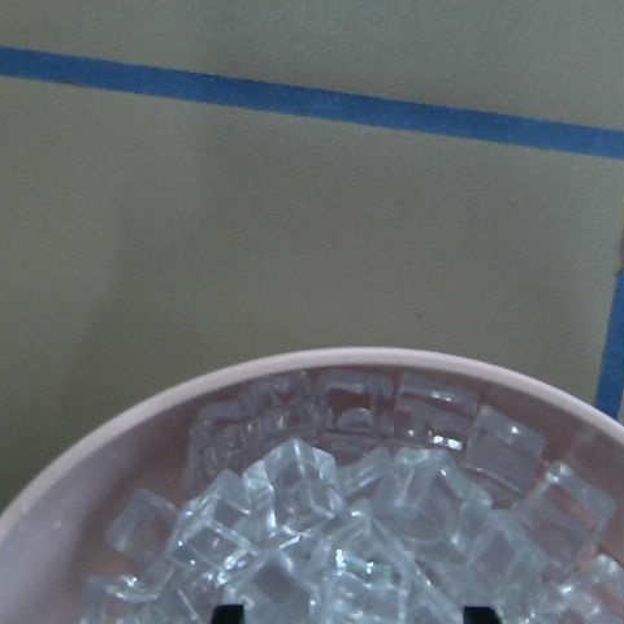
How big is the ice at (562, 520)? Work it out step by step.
Physical size ≈ 2.3 cm
Edge pixels: (540, 547), (592, 485)
Size in the image = √((592 − 540)² + (547 − 485)²) = 81 px
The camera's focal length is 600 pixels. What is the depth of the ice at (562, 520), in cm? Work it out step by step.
Distance from the camera = focal length × physical size ÷ size in the image = 600 × 2.3 ÷ 81 = 17.0 cm
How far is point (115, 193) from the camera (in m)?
0.218
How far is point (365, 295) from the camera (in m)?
0.223
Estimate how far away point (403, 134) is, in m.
0.217
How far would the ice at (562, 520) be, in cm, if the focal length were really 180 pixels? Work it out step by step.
Distance from the camera = focal length × physical size ÷ size in the image = 180 × 2.3 ÷ 81 = 5.1 cm
